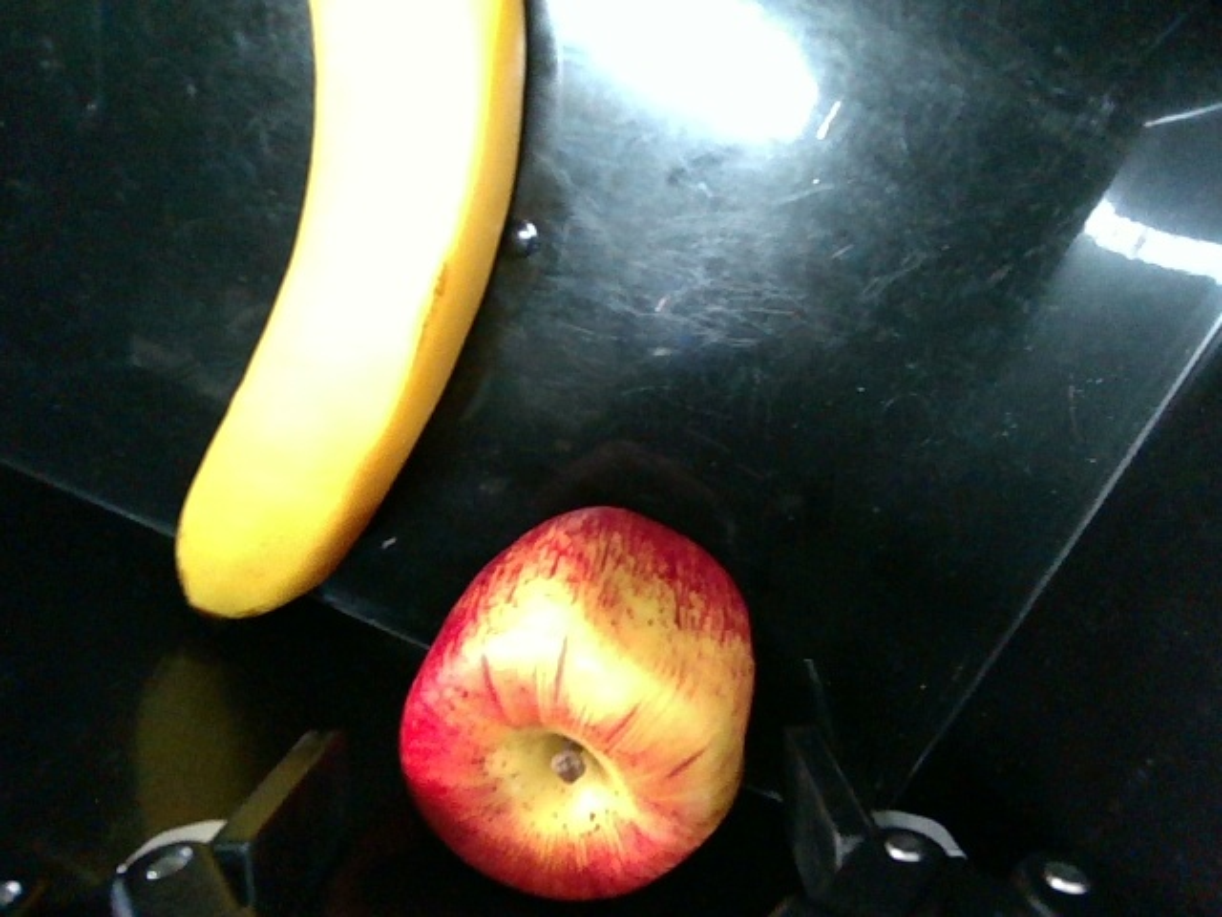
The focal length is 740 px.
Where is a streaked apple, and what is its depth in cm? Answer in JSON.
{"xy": [573, 736], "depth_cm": 13.3}
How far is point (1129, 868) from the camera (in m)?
0.134
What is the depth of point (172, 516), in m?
0.200
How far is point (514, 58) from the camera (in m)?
0.136
